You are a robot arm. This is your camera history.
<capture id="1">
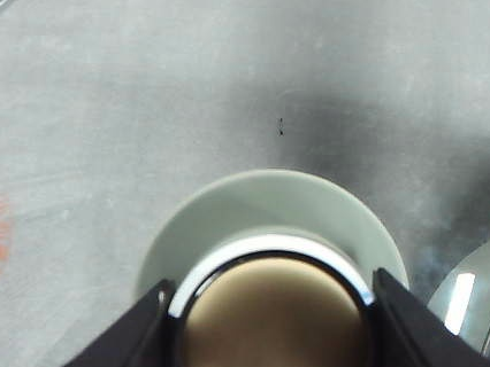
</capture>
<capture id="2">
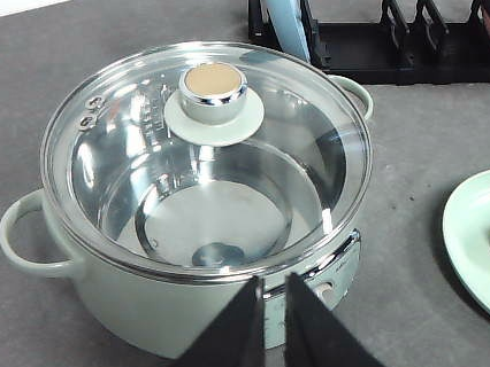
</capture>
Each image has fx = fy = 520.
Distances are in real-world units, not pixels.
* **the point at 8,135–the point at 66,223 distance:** 0.30 m
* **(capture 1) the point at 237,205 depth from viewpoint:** 0.12 m
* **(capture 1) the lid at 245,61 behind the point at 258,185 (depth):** 0.34 m
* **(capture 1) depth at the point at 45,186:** 0.45 m
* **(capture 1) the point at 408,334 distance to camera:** 0.08 m
